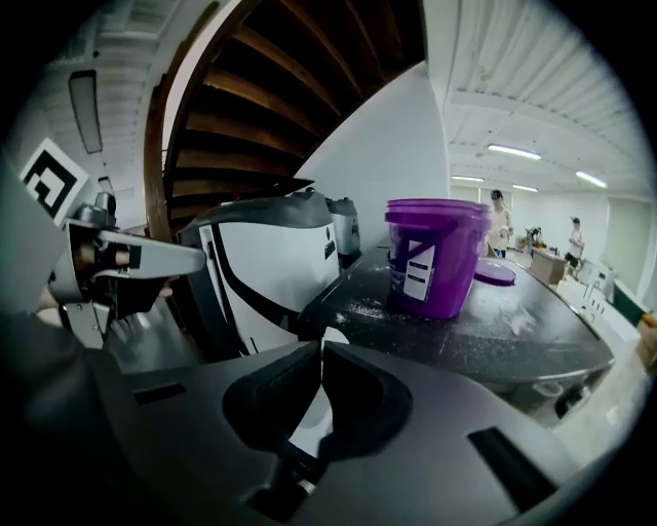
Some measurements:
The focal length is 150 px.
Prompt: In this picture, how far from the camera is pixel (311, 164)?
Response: 57.7 inches

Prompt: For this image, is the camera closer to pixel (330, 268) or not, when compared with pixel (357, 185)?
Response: yep

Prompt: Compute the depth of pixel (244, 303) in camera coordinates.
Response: 18.4 inches

